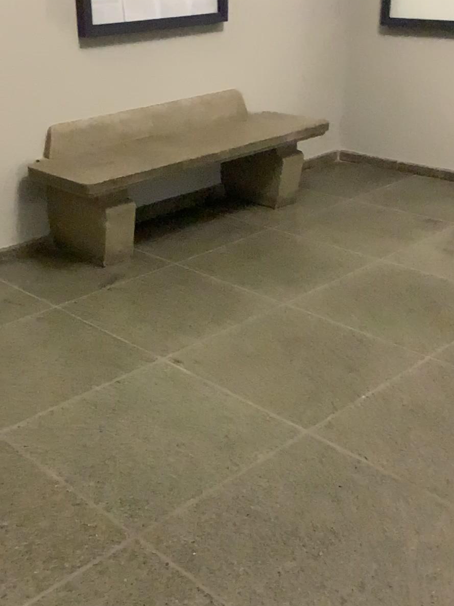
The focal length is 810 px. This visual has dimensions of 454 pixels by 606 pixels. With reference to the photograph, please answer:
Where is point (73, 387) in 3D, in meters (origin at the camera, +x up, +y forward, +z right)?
(-0.29, 2.77, -0.53)

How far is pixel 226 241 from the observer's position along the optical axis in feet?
13.5

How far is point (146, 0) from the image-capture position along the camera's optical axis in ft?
13.4

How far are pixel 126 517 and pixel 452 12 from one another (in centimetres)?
372

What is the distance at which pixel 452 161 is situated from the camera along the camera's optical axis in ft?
16.4

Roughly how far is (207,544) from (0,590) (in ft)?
1.68

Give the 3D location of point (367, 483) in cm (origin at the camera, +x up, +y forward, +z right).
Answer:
(-50, 230, 39)

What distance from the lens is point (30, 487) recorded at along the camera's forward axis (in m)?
2.26

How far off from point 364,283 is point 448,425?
1.15 m

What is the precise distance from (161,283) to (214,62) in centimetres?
157

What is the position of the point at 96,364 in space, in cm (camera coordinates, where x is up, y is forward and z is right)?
(-22, 293, -47)

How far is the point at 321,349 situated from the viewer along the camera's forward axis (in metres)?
3.04

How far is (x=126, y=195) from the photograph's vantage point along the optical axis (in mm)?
3917

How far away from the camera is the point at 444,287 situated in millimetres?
3571

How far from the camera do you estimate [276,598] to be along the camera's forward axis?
1.88 metres

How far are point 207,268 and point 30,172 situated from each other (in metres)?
0.96

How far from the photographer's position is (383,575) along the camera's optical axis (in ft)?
6.42
